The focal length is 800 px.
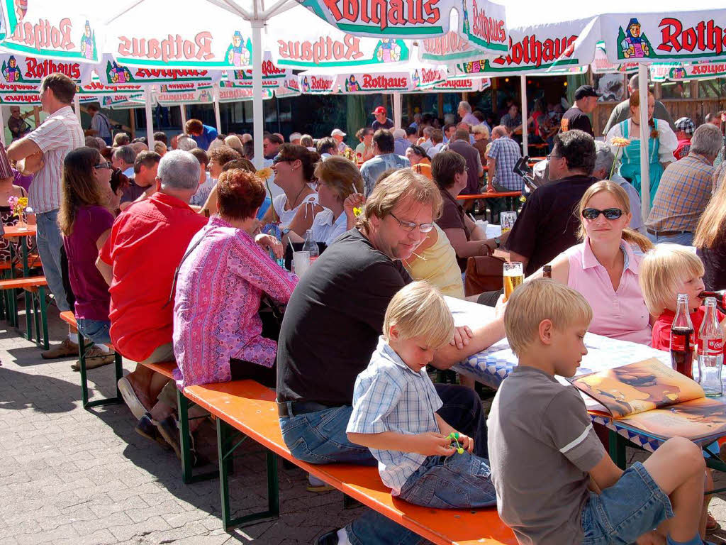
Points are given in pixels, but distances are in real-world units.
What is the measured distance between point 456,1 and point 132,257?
3.05 metres

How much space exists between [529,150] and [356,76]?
325 inches

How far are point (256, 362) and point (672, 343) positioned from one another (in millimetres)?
2046

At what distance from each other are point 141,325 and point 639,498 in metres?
2.99

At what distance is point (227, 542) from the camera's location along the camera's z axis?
3.57 metres

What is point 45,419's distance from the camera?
5254mm

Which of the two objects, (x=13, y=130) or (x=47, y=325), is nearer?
(x=47, y=325)

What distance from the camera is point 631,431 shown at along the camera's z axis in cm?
234

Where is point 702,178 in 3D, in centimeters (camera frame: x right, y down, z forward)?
(248, -69, 585)

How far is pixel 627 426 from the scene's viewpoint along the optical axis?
2342 mm

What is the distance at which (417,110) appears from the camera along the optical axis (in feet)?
80.0

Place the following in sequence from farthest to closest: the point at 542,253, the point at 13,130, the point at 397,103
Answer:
the point at 13,130 > the point at 397,103 > the point at 542,253

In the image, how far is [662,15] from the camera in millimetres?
6406

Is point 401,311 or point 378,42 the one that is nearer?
point 401,311

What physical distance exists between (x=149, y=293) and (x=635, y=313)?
2552mm

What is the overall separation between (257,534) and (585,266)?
1.95 metres

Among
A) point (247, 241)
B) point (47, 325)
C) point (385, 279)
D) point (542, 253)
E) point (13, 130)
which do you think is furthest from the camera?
point (13, 130)

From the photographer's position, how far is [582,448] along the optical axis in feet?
6.97

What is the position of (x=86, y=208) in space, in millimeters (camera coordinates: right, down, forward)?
(-1828, -419, 5293)

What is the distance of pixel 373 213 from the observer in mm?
3047

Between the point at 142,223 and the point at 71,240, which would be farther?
the point at 71,240

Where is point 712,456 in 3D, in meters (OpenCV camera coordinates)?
(1.13, 0.60, 2.59)

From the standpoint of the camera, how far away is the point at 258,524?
374cm
